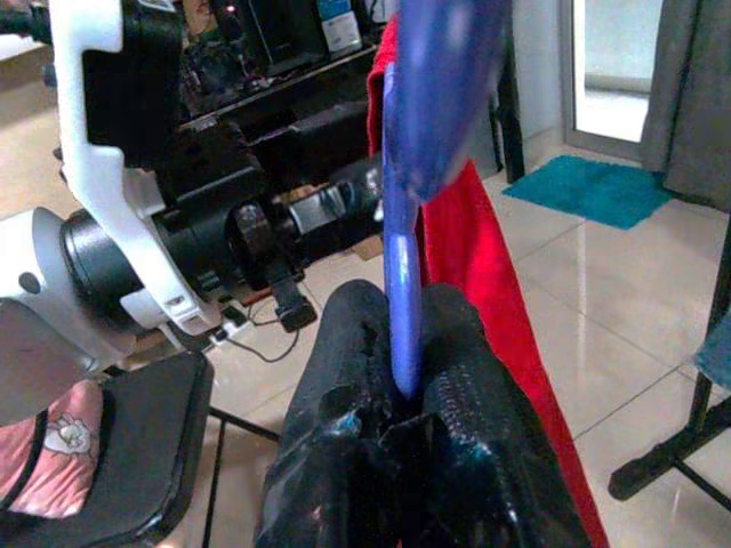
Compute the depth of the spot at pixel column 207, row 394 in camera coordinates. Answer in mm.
877 mm.
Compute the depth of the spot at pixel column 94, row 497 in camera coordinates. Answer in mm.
765 mm.
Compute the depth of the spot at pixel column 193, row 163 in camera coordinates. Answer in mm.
145 mm.
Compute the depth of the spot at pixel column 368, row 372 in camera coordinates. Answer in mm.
65 mm.
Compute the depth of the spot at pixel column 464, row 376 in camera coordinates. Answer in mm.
66 mm.
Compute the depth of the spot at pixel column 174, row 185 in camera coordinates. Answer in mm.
138 mm.
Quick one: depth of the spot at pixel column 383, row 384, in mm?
65 mm.
